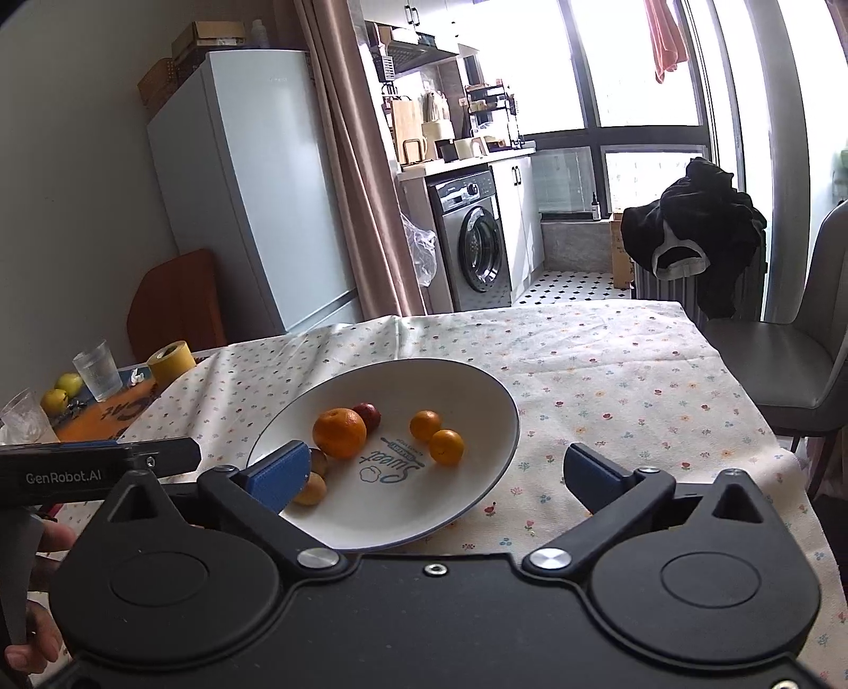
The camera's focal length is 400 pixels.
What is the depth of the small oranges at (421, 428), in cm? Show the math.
Physical span: about 2.6 cm
Opposite edges: (414, 437), (436, 412)
Span in pixels = sqrt((436 - 414)^2 + (437 - 412)^2) = 33 px
Distance from the camera = focal length * physical span / span in pixels = 400 * 2.6 / 33 = 31.5 cm
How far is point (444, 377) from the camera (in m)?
0.347
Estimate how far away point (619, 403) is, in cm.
30.6
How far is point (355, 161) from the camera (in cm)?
116.3
